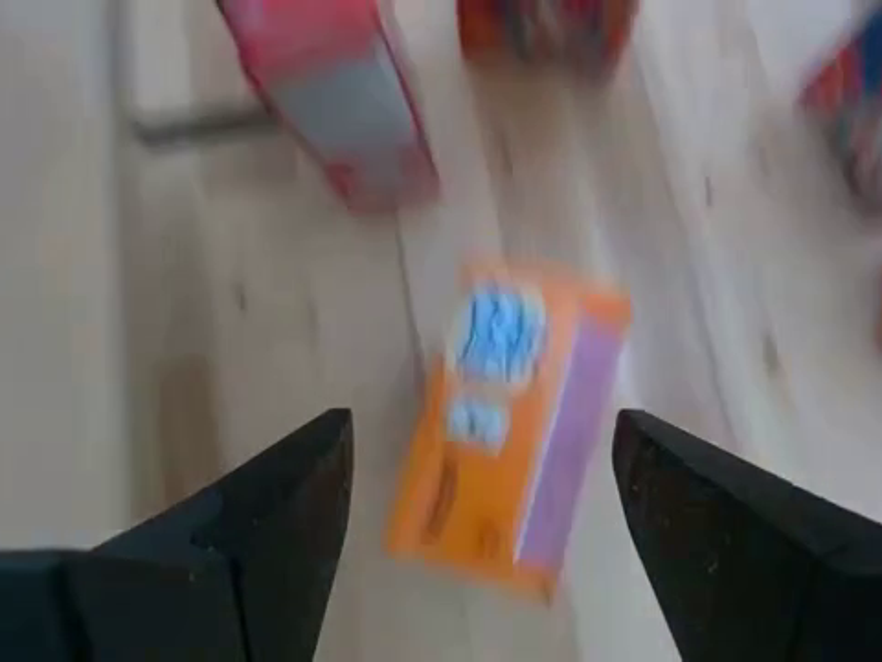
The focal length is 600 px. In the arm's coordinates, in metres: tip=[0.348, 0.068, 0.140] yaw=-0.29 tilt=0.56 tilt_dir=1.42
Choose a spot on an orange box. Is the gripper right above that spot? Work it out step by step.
Orange box: at (508, 427)
Spot straight below the gripper: (489, 436)
Error right in the image ≈ 0.004 m
Error up in the image ≈ 0.002 m
Image right, in the arm's axes = (cos(yaw), sin(yaw)) = (cos(-0.29), sin(-0.29)) = (0.958, -0.286)
Image up, in the arm's axes = (-sin(yaw), cos(yaw)) = (0.286, 0.958)
Move = error right × image right + error up × image up = 0.004 × (0.958, -0.286) + 0.002 × (0.286, 0.958) = (0.004, 0.001) m
Goal = tip + move = (0.348, 0.068) + (0.004, 0.001) = (0.352, 0.069) m
Length of the move = √(0.004² + 0.001²) = 0.004 m
Lined up (within 0.02 m)? 0.004 < 0.02, so yes
